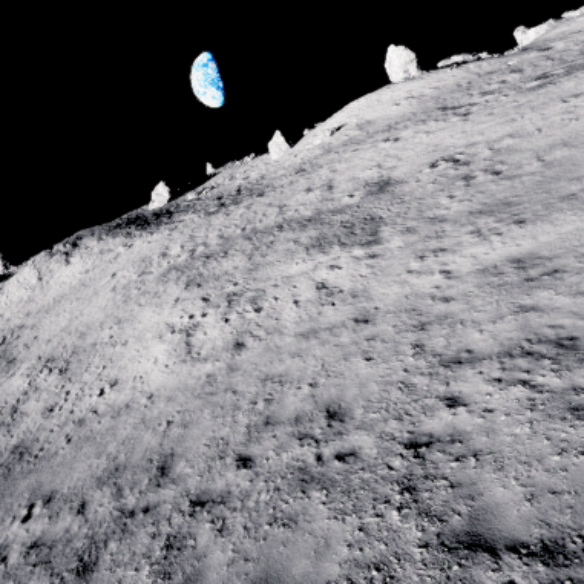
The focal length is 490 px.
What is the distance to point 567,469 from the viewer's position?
4.98 m

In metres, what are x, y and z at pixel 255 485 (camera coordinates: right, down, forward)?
(-0.62, 3.29, 8.13)

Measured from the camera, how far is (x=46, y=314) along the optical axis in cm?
3770

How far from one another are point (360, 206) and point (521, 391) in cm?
1662

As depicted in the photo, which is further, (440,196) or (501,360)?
(440,196)

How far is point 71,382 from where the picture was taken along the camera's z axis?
69.5 ft

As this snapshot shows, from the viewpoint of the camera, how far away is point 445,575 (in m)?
4.53

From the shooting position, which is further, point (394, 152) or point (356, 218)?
point (394, 152)

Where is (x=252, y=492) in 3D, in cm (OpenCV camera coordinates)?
(-66, 335, 795)

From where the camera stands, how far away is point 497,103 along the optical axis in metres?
27.4

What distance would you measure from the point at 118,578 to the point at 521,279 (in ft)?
30.6

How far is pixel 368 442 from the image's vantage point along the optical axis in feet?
25.0

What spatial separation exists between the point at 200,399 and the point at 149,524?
475 cm

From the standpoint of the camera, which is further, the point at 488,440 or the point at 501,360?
the point at 501,360

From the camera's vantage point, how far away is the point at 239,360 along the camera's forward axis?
47.6 feet

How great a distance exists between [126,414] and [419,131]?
24304 millimetres

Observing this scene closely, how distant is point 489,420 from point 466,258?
685cm

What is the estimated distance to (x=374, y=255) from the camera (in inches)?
645

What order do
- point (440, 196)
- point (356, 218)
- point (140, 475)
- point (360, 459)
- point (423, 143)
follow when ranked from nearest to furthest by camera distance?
point (360, 459), point (140, 475), point (440, 196), point (356, 218), point (423, 143)

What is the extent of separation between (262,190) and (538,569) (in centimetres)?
3859

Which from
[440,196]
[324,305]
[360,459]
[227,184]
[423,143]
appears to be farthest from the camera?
[227,184]

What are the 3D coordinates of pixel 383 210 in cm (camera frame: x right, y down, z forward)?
(380, -320, 2015)

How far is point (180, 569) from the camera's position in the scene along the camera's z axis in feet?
22.8
